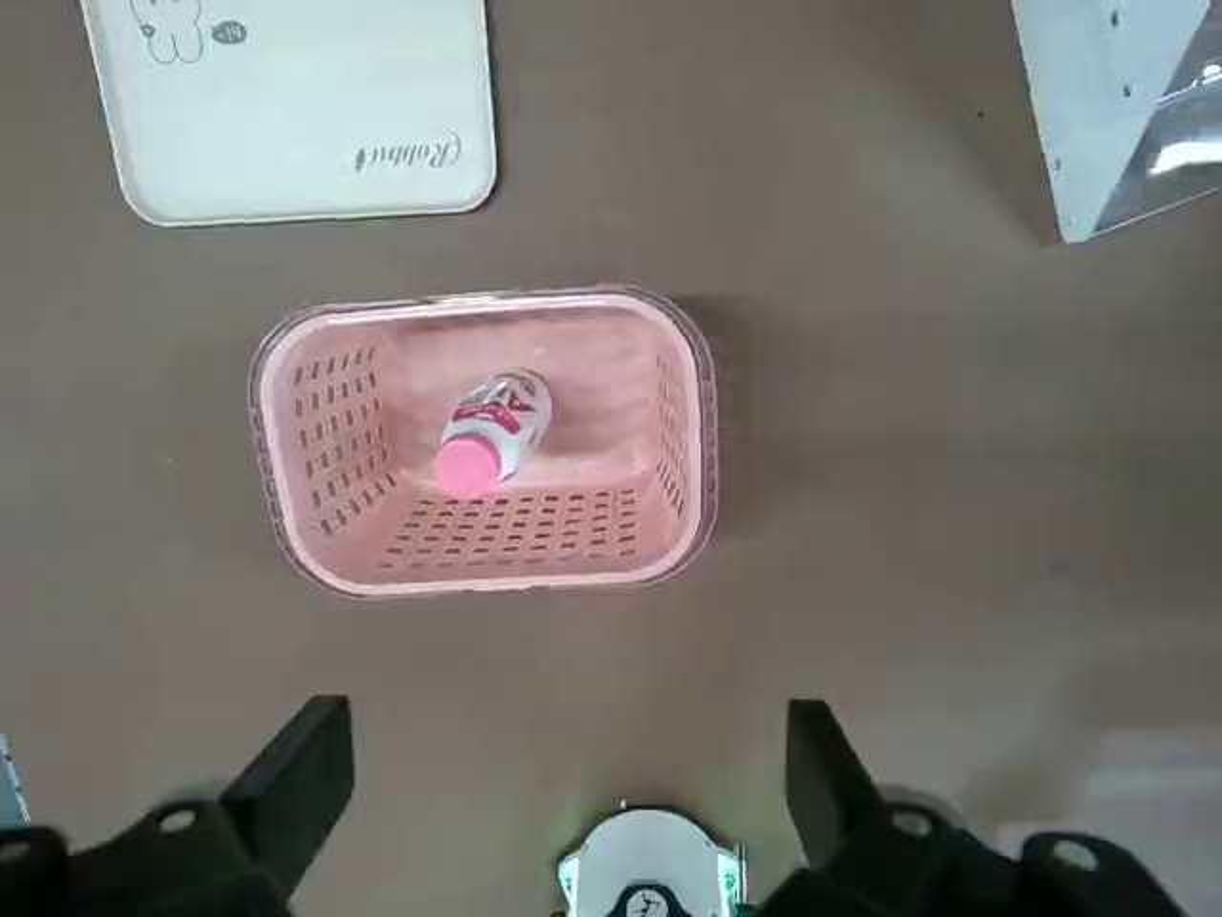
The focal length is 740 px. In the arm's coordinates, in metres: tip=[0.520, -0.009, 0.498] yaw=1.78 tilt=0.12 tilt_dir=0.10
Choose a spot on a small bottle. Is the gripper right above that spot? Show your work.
Small bottle: pixel (503, 419)
Going straight down, the gripper lands at: (622, 386)
Offset right in the picture ≈ -0.075 m
Offset up in the picture ≈ 0.000 m
Picture right, in the arm's axes = (cos(yaw), sin(yaw)) = (cos(1.78), sin(1.78)) = (-0.208, 0.978)
Picture up, in the arm's axes = (-sin(yaw), cos(yaw)) = (-0.978, -0.208)
Move = offset right × picture right + offset up × picture up = -0.075 × (-0.208, 0.978) + 0.000 × (-0.978, -0.208) = (0.016, -0.073) m
New position = tip + move = (0.520, -0.009) + (0.016, -0.073) = (0.536, -0.082) m
Distance to move = √(0.016² + (-0.073)²) = 0.075 m
Lined up (within 0.02 m)? 0.075 ≥ 0.02, so no
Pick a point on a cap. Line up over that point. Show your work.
Cap: pixel (464, 467)
Going straight down, the gripper lands at: (622, 386)
Offset right in the picture ≈ -0.090 m
Offset up in the picture ≈ -0.021 m
Picture right, in the arm's axes = (cos(yaw), sin(yaw)) = (cos(1.78), sin(1.78)) = (-0.208, 0.978)
Picture up, in the arm's axes = (-sin(yaw), cos(yaw)) = (-0.978, -0.208)
Move = offset right × picture right + offset up × picture up = -0.090 × (-0.208, 0.978) + (-0.021) × (-0.978, -0.208) = (0.039, -0.084) m
New position = tip + move = (0.520, -0.009) + (0.039, -0.084) = (0.559, -0.093) m
Distance to move = √(0.039² + (-0.084)²) = 0.093 m
Lined up already (within 0.02 m)? 0.093 ≥ 0.02, so no
